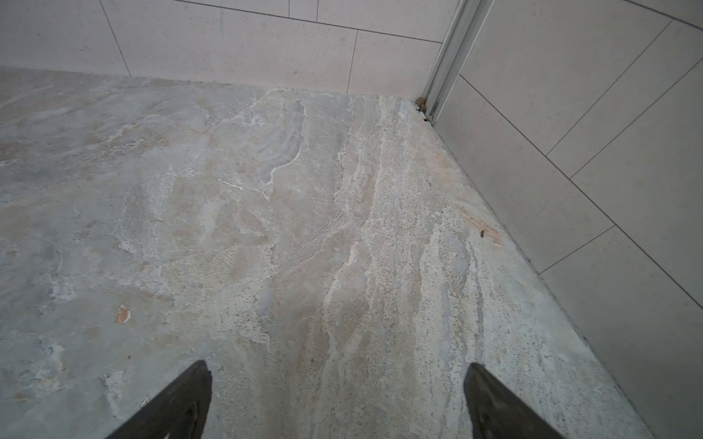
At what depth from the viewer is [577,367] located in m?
0.183

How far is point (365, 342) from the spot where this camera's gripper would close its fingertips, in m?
0.077

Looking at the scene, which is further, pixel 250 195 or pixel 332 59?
pixel 332 59

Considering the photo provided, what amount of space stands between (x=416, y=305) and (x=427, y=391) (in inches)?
2.08

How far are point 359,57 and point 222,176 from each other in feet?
0.906

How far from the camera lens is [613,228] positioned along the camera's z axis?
0.229m

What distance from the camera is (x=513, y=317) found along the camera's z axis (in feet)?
0.650

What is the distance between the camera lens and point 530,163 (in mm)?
298

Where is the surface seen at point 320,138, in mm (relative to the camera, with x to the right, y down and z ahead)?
(-31, -99, 303)

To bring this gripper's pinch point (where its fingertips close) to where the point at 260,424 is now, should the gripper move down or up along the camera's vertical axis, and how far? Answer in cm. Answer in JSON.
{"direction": "down", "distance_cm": 5.0}

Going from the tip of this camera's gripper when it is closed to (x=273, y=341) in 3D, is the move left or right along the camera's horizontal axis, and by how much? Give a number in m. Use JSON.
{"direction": "left", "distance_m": 0.046}

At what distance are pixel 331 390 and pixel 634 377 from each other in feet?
0.912

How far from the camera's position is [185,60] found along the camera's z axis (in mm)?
333

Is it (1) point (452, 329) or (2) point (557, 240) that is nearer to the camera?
(1) point (452, 329)

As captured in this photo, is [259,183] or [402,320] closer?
[402,320]

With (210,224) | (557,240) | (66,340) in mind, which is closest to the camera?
(66,340)

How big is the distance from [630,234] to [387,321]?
0.234 meters

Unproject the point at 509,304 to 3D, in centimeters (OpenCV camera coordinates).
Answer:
(13.7, 6.2, 20.5)

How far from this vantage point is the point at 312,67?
368 millimetres

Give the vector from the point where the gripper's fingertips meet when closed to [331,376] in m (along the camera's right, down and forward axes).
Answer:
(-0.009, 0.037, 0.056)

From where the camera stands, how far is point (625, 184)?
22.0 cm

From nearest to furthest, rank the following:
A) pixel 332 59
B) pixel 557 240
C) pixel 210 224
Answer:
pixel 210 224, pixel 557 240, pixel 332 59

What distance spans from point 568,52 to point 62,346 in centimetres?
47.1

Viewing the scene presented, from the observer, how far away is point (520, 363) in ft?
0.578

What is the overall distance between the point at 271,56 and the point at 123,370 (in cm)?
36.7

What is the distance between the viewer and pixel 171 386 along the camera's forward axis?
0.258 feet

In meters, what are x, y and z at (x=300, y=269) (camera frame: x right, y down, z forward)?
(-0.035, 0.033, 0.191)
